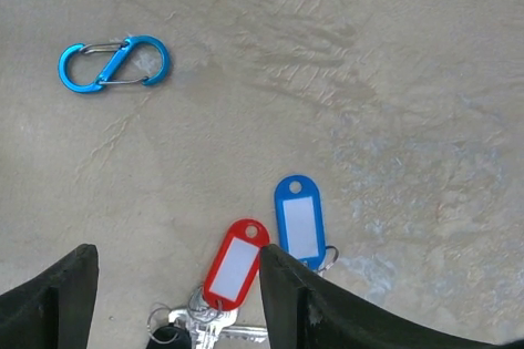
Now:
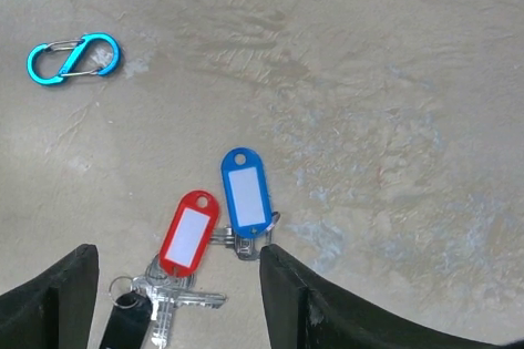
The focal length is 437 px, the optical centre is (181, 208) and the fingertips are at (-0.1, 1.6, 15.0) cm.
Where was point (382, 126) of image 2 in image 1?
[446, 159]
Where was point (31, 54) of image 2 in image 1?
[64, 55]
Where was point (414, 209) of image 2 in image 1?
[469, 246]
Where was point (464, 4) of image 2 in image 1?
out of view
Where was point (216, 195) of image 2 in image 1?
[267, 225]
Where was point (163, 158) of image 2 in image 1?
[211, 182]
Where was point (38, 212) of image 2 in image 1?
[66, 235]
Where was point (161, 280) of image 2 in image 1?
[202, 313]
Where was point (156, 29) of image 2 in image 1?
[211, 35]
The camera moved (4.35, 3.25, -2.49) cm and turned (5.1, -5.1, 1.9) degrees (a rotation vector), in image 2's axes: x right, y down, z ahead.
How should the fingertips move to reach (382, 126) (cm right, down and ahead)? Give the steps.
Match in image 1: (446, 159)
Lens distortion: small
Without the rotation = (446, 159) rotated by (-5.1, 5.1, -1.9) degrees = (499, 186)
Shift in x = 499 − 382 = 117 px
Pixels from centre = 499 − 181 = 318 px
Depth = (focal length × move right − pixels from centre × move ahead) / shift = (437 × 4.35 − 318 × (-2.49)) / 117 = (1900.95 − (-791.82)) / 117 = 2692.77 / 117 = 23.0 cm
Right of the camera = (x − centre x) × depth / focal length = (382 − 181) × 23.0 / 437 = 10.6 cm
Down from the camera = (y − centre y) × depth / focal length = (126 − 208) × 23.0 / 437 = -4.3 cm
From the fingertips = (right, down, depth) − fingertips = (10.6, -4.3, 23.0) − (-0.1, 1.6, 15.0) = (10.7, -5.9, 8.0) cm
Between the fingers? no
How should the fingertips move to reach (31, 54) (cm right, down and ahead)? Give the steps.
Match in image 1: (64, 55)
Lens distortion: small
Without the rotation = (64, 55) rotated by (-5.1, 5.1, -1.9) degrees = (103, 103)
Shift in x = 103 − 31 = 72 px
Pixels from centre = 103 − 181 = -78 px
Depth = (focal length × move right − pixels from centre × move ahead) / shift = (437 × 4.35 − (-78) × (-2.49)) / 72 = (1900.95 − 194.22) / 72 = 1706.73 / 72 = 23.7 cm
Right of the camera = (x − centre x) × depth / focal length = (31 − 181) × 23.7 / 437 = -8.1 cm
Down from the camera = (y − centre y) × depth / focal length = (54 − 208) × 23.7 / 437 = -8.4 cm
From the fingertips = (right, down, depth) − fingertips = (-8.1, -8.4, 23.7) − (-0.1, 1.6, 15.0) = (-8.0, -10.0, 8.7) cm
Between the fingers? no
